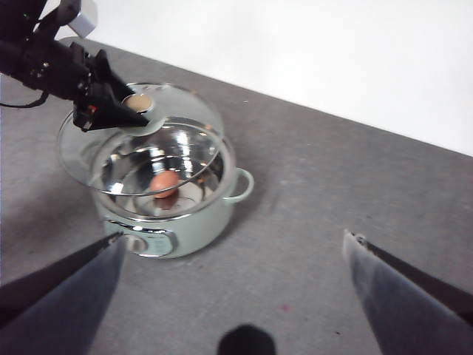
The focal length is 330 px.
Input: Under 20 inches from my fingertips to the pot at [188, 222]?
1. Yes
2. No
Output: 1. Yes
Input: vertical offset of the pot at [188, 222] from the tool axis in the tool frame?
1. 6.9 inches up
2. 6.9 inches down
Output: 2. 6.9 inches down
